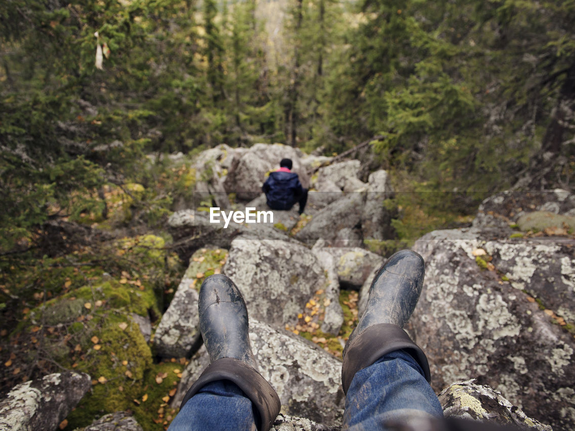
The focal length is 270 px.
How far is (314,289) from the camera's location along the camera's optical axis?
438 centimetres

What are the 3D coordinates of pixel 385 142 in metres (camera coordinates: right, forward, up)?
(2.25, 6.26, 1.69)

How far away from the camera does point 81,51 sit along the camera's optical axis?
410cm

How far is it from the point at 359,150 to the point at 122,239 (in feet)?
30.5

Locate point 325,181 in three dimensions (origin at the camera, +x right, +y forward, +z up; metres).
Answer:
(1.45, 10.39, 1.30)

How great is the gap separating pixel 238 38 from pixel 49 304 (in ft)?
49.9

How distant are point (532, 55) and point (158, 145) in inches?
396

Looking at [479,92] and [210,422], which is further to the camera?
[479,92]

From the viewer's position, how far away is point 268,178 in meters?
6.98

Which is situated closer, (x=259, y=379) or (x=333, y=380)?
(x=259, y=379)

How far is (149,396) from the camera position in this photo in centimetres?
331

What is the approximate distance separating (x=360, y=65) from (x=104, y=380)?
1275cm

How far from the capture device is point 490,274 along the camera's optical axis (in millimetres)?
3163

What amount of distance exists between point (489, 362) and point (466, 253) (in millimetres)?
1209

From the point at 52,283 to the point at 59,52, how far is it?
3.74 meters

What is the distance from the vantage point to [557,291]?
2.79 m

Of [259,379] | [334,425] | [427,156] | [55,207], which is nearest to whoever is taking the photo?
[259,379]

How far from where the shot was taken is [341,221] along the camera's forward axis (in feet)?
21.2

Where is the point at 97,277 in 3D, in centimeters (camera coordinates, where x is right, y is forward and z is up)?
(-290, 423, -94)

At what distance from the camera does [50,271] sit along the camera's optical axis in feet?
13.5

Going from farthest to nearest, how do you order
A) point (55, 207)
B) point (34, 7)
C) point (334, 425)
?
point (55, 207) → point (34, 7) → point (334, 425)

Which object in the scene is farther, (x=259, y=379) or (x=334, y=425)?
(x=334, y=425)

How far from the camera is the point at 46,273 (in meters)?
4.04
